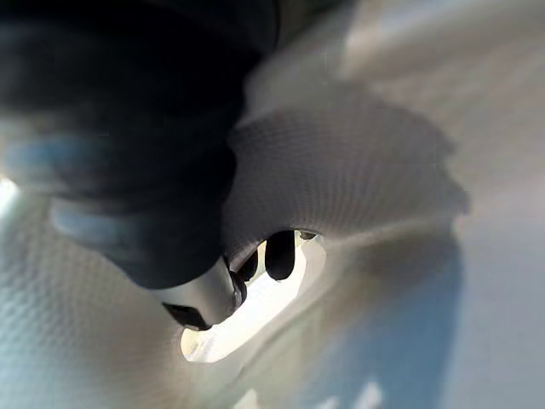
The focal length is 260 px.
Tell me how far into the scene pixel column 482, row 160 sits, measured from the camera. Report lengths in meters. It's 0.09 meters away.
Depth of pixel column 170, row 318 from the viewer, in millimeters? About 97 millimeters.
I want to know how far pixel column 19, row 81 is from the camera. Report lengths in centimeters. Maybe 4 centimeters.
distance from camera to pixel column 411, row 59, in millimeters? 63 millimeters from the camera.
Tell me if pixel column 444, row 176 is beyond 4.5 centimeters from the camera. Yep.
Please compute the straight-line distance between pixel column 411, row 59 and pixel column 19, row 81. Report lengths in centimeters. Roughly 8 centimeters in a straight line.
